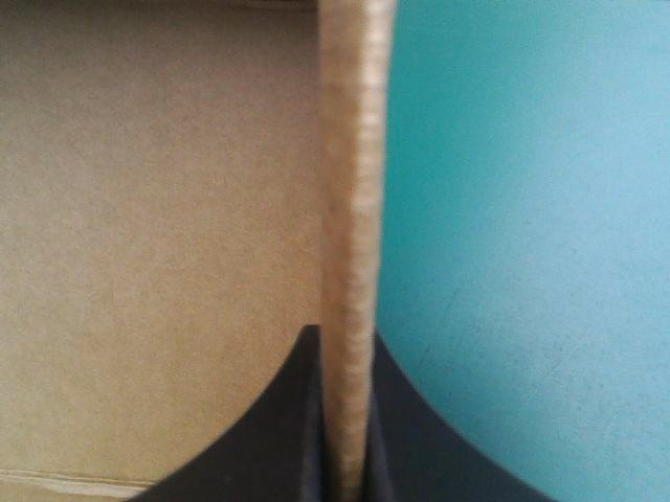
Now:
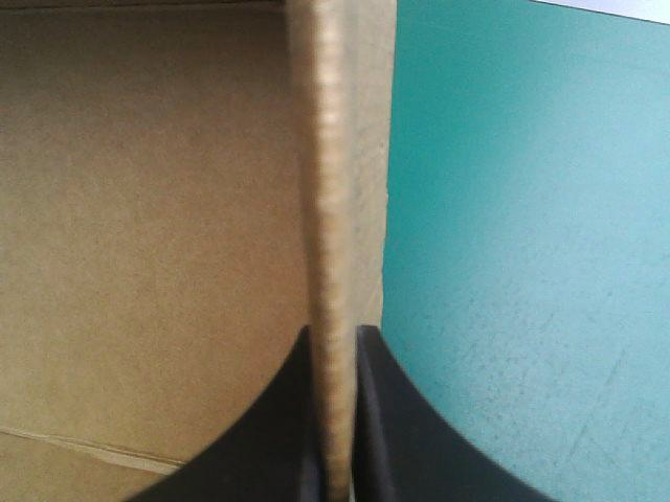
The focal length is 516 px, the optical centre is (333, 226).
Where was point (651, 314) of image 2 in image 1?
[483, 248]
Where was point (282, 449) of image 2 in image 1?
on the gripper
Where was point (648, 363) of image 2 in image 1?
[478, 288]
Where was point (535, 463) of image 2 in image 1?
hidden
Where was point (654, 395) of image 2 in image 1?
[481, 314]
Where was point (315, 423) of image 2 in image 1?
on the gripper
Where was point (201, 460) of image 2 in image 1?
on the gripper
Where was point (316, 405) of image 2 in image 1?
on the gripper
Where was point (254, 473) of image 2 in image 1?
on the gripper
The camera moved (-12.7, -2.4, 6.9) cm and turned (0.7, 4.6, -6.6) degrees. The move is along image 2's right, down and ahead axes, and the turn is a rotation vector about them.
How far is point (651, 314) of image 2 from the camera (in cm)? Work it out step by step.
In image 1: (483, 248)
Lens distortion: small
Without the rotation = (483, 248) rotated by (-0.7, -4.6, 6.6) degrees = (435, 268)
Parallax in x = 435 - 651 = -216 px
Pixels from centre = 435 - 333 = 102 px
Depth = (focal length × move right - pixels from centre × move ahead) / parallax = (516 × (-12.7) - 102 × 6.9) / (-216) = (-6553.2 - 703.8) / (-216) = -7257 / (-216) = 33.6 cm
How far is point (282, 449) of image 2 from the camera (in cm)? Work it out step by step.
In image 1: it moves with the camera, so can't triangulate
Depth ≈ 7.1 cm
